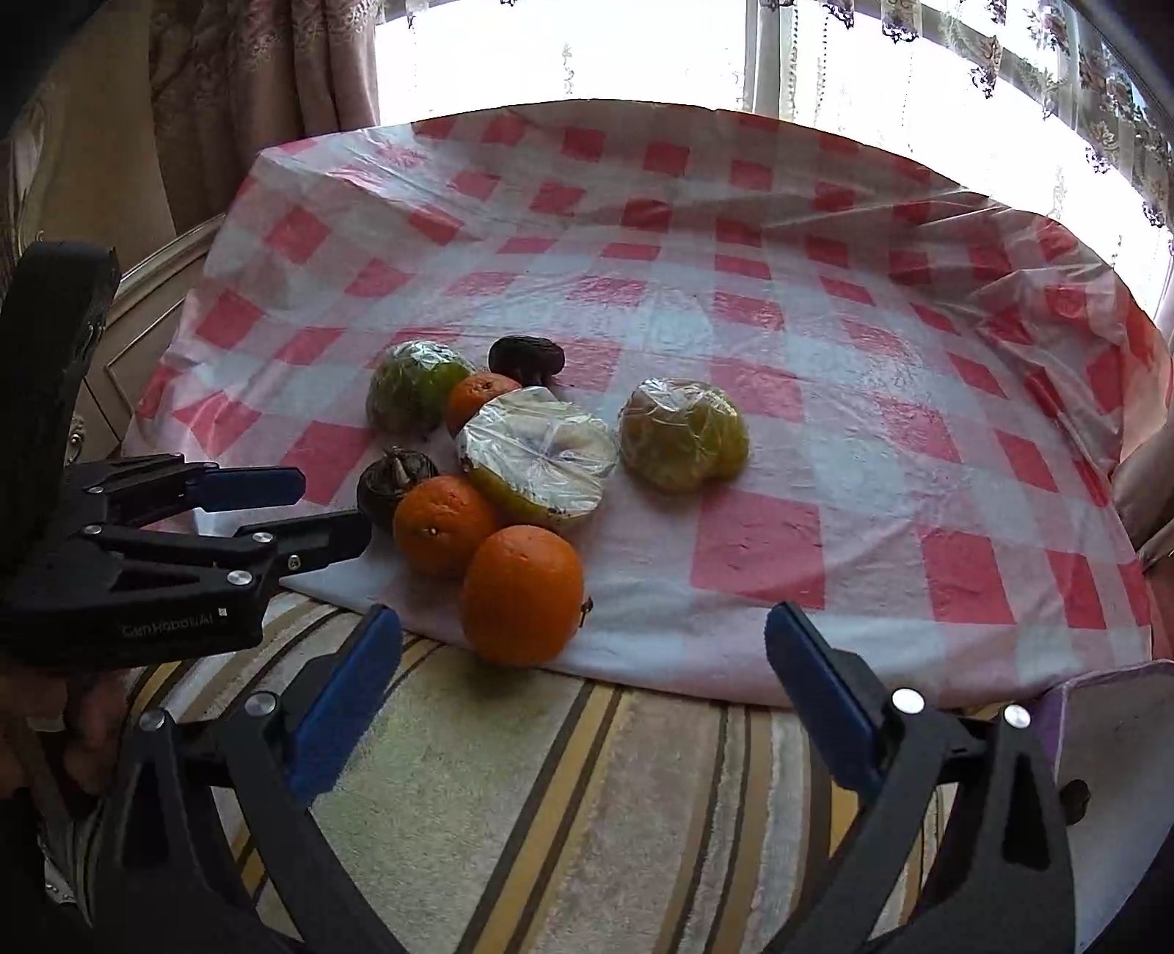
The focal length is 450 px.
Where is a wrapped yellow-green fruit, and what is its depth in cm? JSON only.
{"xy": [683, 434], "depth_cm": 18.6}
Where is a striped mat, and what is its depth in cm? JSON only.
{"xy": [558, 808], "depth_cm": 9.8}
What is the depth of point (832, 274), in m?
0.404
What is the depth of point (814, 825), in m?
0.092
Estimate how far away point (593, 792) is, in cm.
10.3
